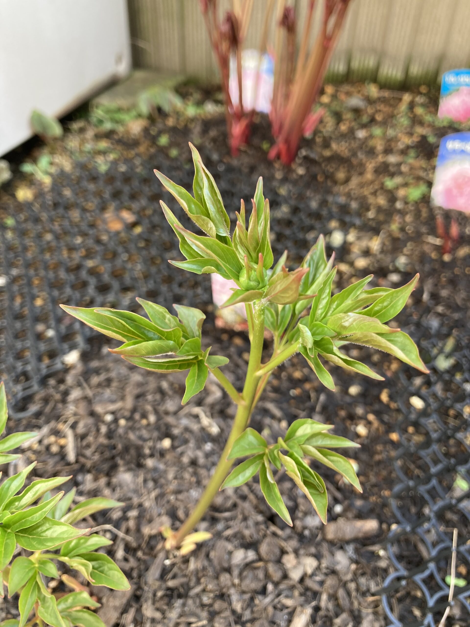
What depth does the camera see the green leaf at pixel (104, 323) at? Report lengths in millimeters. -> around 394 millimeters
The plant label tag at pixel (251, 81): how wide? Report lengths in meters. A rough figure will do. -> around 0.07 meters
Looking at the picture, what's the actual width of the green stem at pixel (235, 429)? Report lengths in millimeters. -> around 7 millimeters
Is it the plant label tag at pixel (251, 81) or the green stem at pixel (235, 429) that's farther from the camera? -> the plant label tag
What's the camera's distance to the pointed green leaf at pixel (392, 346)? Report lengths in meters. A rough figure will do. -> around 0.35 meters
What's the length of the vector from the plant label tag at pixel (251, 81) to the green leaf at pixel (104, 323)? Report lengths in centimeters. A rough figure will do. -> around 72 centimeters
